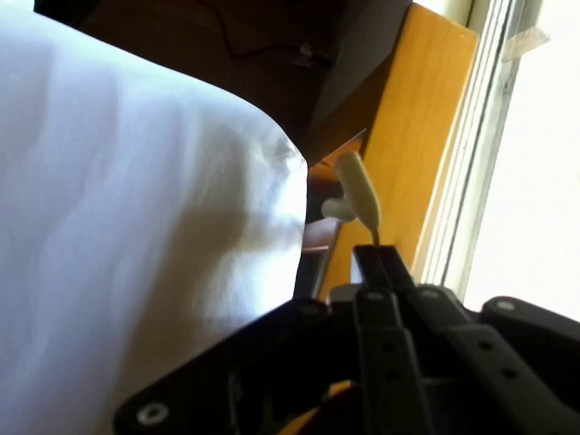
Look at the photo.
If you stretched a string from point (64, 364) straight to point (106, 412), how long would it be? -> ~5.2cm
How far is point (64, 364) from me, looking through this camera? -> ~37.7cm
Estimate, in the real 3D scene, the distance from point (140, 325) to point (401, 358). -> ~34.1cm
